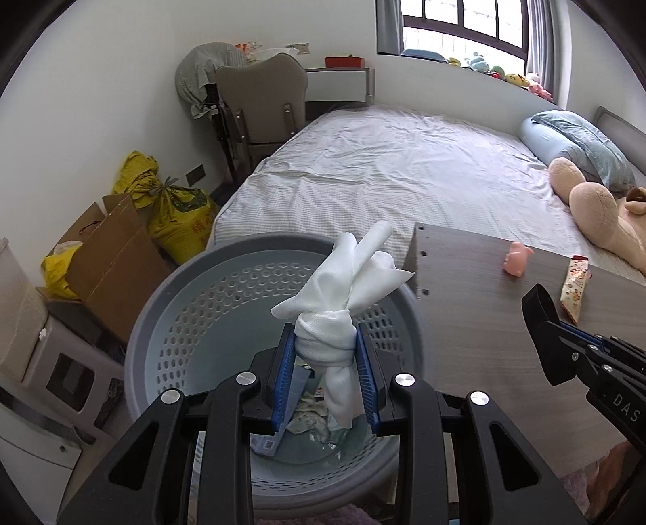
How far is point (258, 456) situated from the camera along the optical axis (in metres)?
0.280

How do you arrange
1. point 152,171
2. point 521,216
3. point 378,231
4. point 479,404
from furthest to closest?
point 152,171
point 521,216
point 378,231
point 479,404

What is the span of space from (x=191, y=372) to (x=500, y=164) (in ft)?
3.644

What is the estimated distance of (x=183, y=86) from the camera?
0.894 m

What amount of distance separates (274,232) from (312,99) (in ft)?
4.101

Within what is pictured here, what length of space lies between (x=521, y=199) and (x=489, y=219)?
0.806 feet

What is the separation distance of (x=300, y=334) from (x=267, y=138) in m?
1.295

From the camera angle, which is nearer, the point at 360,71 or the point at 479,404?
the point at 479,404

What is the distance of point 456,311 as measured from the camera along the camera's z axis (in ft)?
0.718

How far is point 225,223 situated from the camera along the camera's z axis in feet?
1.642

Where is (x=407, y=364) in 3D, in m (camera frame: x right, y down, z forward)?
(0.071, 0.076, 0.195)

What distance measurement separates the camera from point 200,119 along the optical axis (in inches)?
46.39

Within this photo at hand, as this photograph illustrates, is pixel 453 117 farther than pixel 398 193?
Yes

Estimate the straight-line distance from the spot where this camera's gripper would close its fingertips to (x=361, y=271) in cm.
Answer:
4.2

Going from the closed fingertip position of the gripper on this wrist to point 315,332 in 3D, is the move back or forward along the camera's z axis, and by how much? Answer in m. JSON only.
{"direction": "back", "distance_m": 0.027}

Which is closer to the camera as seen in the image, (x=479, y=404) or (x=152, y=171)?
(x=479, y=404)

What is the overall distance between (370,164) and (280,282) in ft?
1.637

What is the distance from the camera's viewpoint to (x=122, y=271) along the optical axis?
0.686m

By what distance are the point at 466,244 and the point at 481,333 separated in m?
0.130

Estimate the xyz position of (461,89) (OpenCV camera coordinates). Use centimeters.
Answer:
(90.6, -123.2, 110.3)

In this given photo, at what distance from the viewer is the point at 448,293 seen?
0.769ft

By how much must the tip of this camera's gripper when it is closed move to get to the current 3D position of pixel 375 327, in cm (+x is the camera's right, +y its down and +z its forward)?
(5.5, 2.1, 13.1)

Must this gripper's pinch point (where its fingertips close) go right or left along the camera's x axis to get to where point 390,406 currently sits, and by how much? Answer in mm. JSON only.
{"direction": "right", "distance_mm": 21}

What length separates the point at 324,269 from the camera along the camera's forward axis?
0.382 feet

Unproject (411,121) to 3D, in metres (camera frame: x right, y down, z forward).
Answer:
(0.443, -0.786, 1.035)

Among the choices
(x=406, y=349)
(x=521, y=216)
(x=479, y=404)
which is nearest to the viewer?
(x=479, y=404)

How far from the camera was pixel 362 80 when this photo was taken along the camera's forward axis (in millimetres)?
969
